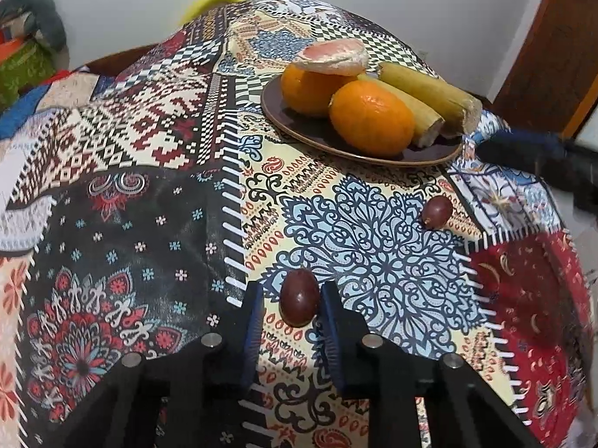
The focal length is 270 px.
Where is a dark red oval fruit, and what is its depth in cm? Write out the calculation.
Position in the image: (300, 297)
Edge pixels: (299, 268), (299, 327)
Size in the image = 327 - 268 = 59 px
Real size ≈ 2.8 cm
Distance from the camera = focal length * real size / size in the image = 270 * 2.8 / 59 = 12.8 cm
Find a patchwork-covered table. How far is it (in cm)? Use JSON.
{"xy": [126, 220], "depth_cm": 13.1}
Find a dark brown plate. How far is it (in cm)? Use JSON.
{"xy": [293, 129], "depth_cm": 19.8}
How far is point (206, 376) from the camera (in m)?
0.063
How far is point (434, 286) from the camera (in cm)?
13.7
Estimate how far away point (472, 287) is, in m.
0.137
